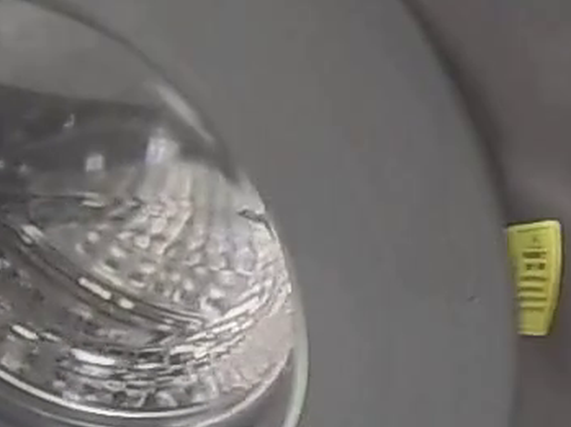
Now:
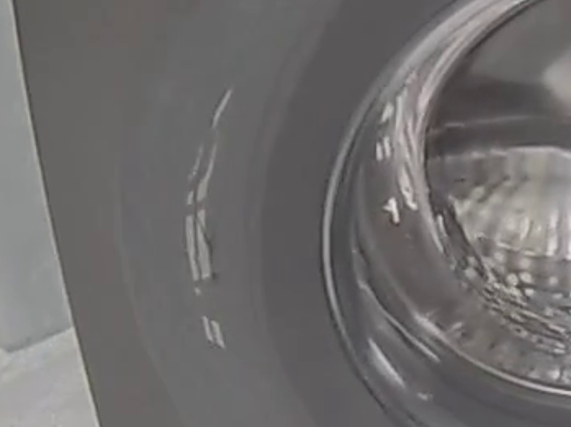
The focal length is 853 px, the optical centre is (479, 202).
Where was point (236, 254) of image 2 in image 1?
out of view
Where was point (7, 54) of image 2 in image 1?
out of view
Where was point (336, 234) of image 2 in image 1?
out of view
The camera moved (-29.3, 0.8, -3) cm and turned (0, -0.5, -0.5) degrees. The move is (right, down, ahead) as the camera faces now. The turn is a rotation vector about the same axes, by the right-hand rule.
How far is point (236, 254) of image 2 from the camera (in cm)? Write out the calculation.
Same point in image 1: out of view, so can't triangulate
Depth by eye ≈ 37.5 cm
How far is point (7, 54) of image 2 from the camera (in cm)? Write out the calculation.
Same point in image 1: out of view, so can't triangulate
Depth by eye ≈ 91.9 cm
